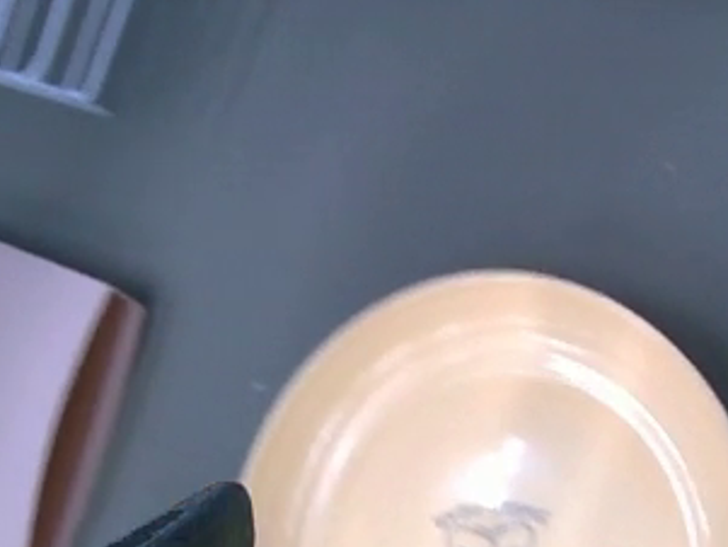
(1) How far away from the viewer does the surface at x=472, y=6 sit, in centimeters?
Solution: 38.6 centimeters.
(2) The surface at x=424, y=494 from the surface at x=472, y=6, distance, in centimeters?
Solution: 19.3 centimeters.
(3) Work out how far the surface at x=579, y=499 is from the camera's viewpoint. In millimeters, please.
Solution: 293 millimeters.
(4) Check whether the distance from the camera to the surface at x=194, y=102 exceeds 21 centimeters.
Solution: Yes.
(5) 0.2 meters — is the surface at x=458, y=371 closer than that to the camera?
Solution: No.
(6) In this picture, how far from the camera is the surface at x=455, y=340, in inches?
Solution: 13.0 inches.
